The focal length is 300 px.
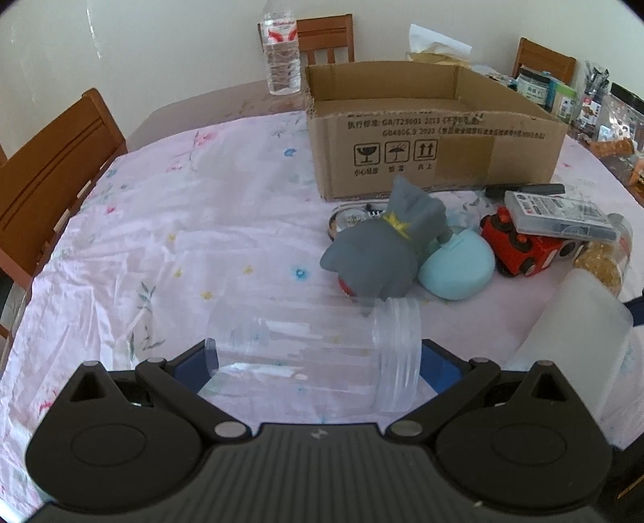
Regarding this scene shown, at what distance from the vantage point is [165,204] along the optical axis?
0.885 ft

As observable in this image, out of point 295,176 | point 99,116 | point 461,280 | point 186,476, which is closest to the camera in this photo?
point 186,476

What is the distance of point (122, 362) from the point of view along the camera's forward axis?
159 millimetres

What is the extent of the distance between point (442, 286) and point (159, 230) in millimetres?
235

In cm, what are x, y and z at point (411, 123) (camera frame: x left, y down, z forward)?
(-6.8, -10.8, 19.4)

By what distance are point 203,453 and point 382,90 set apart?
1.537ft

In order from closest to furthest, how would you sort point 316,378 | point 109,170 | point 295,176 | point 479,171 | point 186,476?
1. point 186,476
2. point 316,378
3. point 479,171
4. point 295,176
5. point 109,170

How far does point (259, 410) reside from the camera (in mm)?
142

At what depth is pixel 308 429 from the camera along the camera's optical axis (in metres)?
0.060

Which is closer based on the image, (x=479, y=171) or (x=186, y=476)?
(x=186, y=476)

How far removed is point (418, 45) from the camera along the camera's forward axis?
0.456 metres

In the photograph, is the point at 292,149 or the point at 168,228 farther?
the point at 292,149

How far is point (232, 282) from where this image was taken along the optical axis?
0.200m

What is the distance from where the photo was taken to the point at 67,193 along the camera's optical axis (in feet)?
1.205

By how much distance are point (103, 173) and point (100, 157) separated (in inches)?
4.84

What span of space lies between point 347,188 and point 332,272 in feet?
0.262

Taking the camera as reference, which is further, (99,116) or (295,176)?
(99,116)

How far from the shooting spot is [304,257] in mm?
209

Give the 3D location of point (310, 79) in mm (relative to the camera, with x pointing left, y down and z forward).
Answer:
(12, -271, 364)

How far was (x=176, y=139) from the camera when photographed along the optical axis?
15.09 inches

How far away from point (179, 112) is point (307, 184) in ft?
1.465

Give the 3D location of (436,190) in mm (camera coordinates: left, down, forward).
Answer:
(-104, -71, 245)

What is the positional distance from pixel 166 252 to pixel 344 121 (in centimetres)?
17.0
